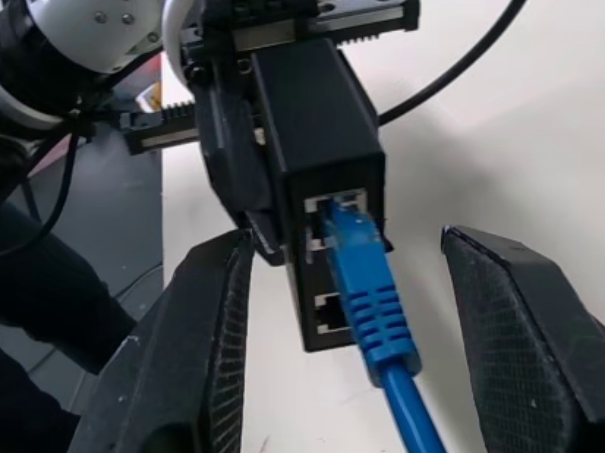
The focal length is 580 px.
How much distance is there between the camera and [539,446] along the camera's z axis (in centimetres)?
6.6

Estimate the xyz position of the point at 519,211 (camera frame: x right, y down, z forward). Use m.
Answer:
(0.093, -0.006, 0.248)

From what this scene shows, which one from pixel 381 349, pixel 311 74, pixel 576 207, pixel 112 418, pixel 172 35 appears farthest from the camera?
pixel 576 207

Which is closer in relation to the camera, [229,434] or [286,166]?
[229,434]

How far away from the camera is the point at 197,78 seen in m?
0.165

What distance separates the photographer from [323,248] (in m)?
0.118

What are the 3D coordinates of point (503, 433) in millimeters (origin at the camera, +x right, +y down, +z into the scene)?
(26, 27, 77)

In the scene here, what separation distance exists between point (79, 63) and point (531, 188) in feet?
0.690

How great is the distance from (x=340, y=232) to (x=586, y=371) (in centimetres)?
5.1

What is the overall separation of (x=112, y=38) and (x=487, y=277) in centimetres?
21.8

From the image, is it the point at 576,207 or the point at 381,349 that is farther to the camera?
the point at 576,207

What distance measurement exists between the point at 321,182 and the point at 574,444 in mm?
63

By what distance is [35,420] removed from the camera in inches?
30.20

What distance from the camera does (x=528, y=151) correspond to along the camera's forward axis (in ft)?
0.881

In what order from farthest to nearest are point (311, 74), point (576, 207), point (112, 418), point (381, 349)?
point (576, 207)
point (311, 74)
point (381, 349)
point (112, 418)

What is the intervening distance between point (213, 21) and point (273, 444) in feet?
0.509

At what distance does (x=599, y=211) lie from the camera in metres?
0.232

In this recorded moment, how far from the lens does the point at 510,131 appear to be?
0.281m

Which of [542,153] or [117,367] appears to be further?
[542,153]

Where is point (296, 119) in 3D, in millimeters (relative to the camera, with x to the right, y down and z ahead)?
(-1, -22, 118)

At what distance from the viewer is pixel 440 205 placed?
0.268 m

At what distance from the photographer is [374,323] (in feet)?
0.292

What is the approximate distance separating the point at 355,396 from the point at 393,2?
141mm
